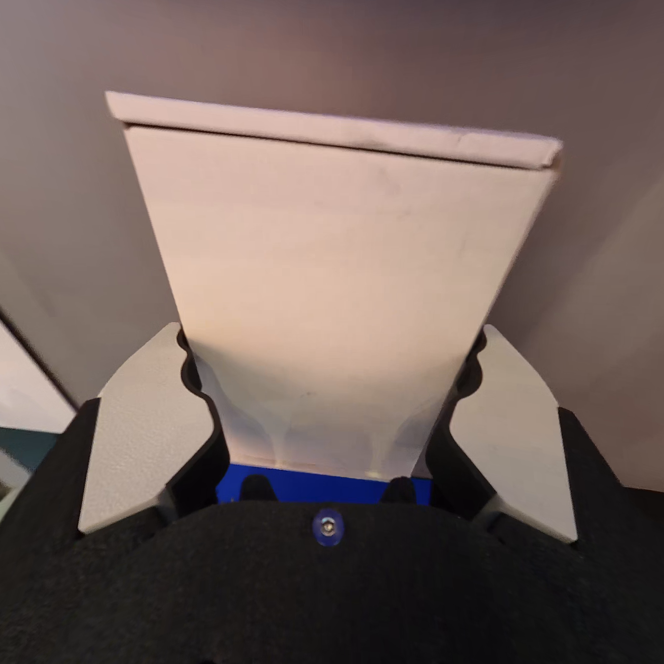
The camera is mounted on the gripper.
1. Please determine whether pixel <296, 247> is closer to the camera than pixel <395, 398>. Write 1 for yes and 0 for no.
1
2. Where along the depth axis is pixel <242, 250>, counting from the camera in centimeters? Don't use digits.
Eight centimetres
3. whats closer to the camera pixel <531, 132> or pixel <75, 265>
Pixel <531, 132>
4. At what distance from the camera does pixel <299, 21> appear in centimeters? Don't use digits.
Nine centimetres
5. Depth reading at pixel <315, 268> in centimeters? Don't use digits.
Eight centimetres
